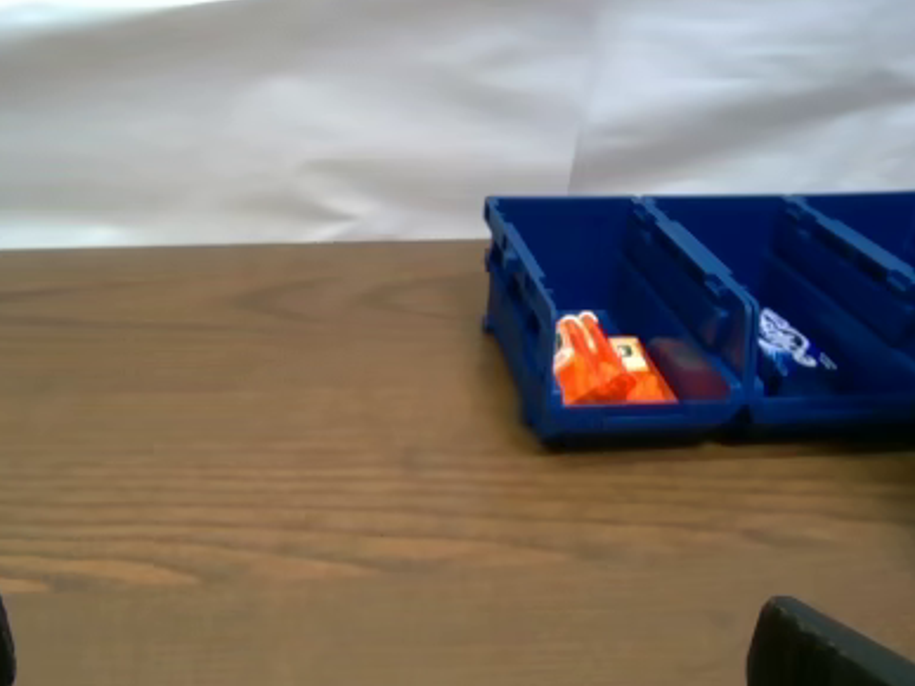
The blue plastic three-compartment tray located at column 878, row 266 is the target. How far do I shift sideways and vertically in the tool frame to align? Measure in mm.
Right: 248 mm / down: 60 mm.
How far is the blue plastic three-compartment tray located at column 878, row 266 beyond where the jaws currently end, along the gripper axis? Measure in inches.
12.7 in.
